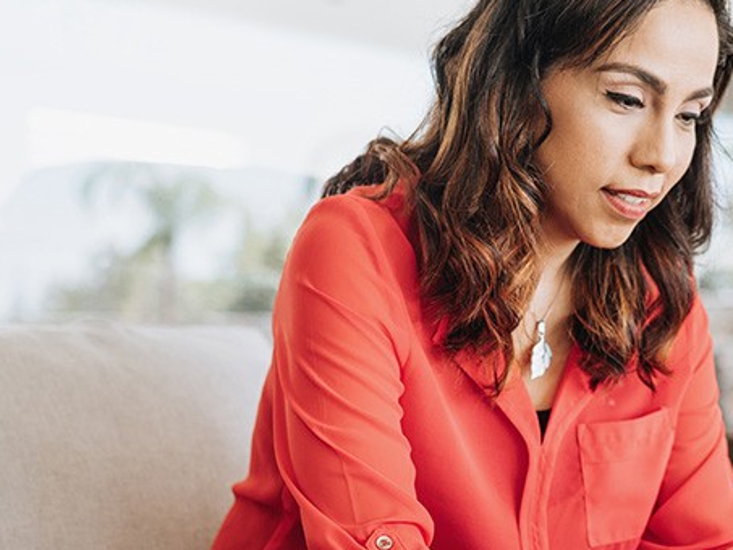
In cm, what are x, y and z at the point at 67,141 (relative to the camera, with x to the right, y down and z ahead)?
(-49, -22, 258)

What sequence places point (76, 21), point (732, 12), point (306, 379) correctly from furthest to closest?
1. point (76, 21)
2. point (732, 12)
3. point (306, 379)

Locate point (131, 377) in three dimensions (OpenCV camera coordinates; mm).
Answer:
(-267, 118, 1763)

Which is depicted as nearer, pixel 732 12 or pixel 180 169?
pixel 732 12

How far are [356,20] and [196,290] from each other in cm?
58

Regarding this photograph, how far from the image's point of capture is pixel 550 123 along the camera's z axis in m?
1.47

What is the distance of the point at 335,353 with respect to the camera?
1.36 metres

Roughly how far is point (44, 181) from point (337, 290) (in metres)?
1.29

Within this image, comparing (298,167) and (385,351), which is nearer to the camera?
(385,351)

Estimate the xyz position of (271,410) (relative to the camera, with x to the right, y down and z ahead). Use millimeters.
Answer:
(-92, 132, 1493)

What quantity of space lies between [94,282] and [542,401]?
3.99ft

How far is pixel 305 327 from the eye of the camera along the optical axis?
4.56 feet

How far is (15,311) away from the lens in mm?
2553

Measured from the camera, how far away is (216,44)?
2680mm

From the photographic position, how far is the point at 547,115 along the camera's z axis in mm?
1465

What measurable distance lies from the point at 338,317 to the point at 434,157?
0.80 feet

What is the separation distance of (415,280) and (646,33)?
1.06ft

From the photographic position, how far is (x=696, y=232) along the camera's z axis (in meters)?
1.68

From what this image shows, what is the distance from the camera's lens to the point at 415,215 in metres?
1.50

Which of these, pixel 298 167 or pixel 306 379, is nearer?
pixel 306 379

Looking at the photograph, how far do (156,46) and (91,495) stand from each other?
3.83 ft

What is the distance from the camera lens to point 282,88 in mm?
2738

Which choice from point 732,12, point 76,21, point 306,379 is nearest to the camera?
point 306,379
